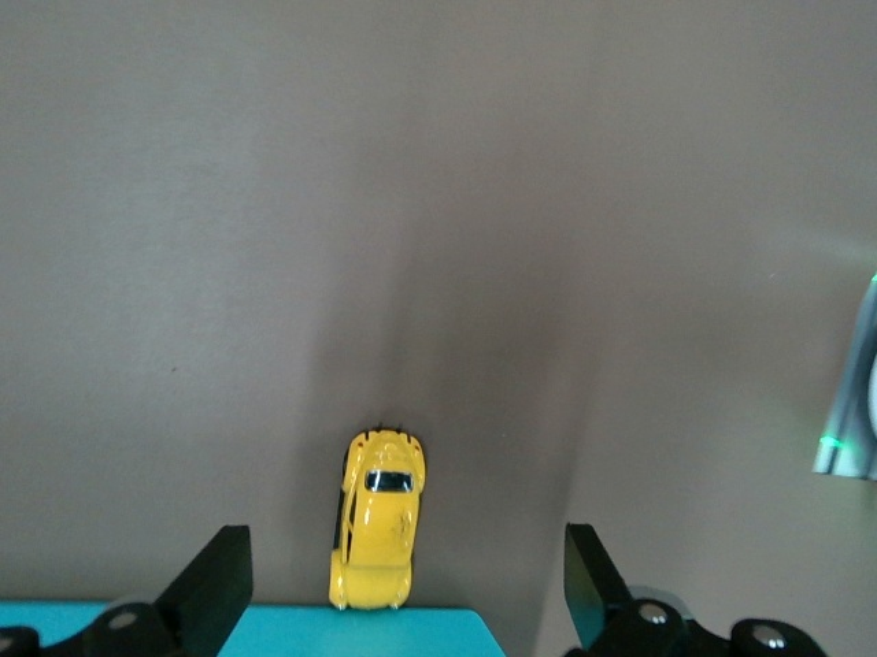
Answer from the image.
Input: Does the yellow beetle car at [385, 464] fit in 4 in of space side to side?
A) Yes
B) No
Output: A
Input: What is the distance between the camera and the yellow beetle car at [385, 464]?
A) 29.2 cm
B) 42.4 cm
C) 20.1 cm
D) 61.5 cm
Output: A
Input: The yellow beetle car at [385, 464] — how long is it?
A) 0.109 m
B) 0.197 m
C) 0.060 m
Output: A
